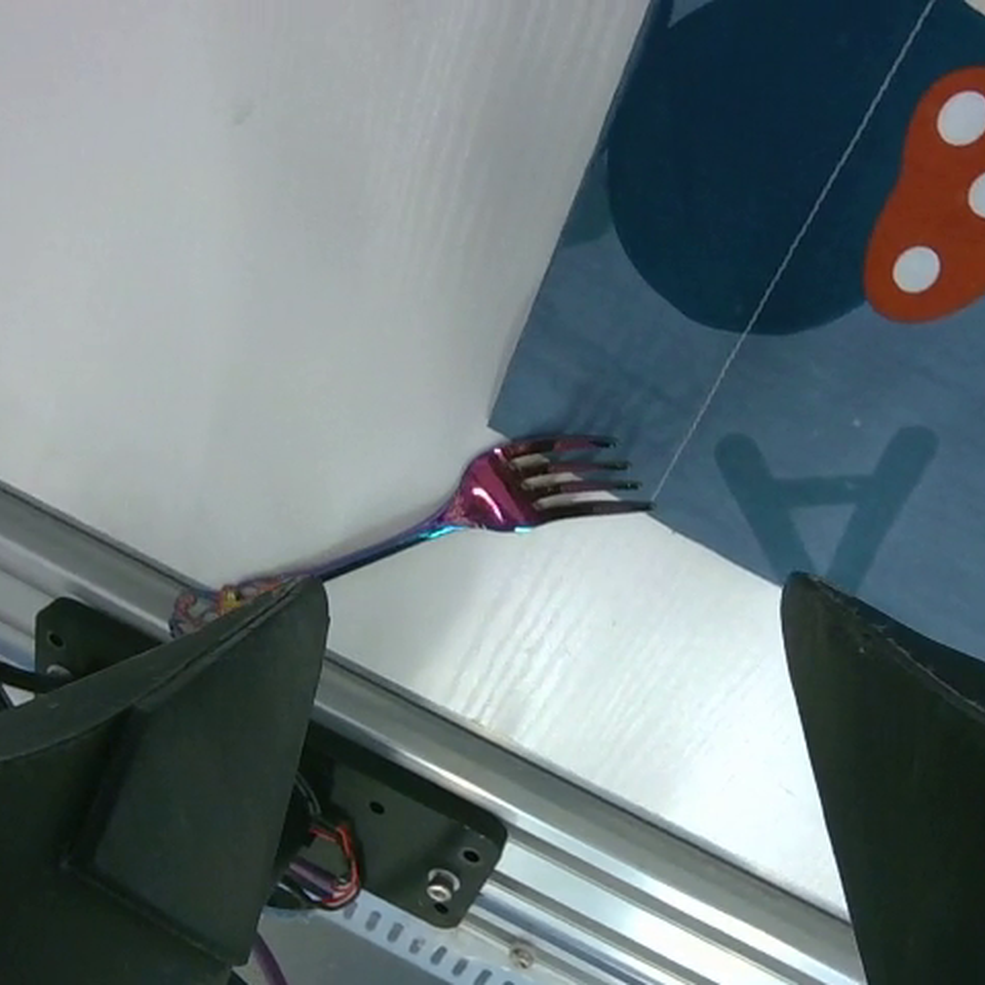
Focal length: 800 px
Query: How far must the fingertips go to be at the limp blue cartoon-print cloth placemat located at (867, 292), in inches? Round it.
Result: About 4 inches
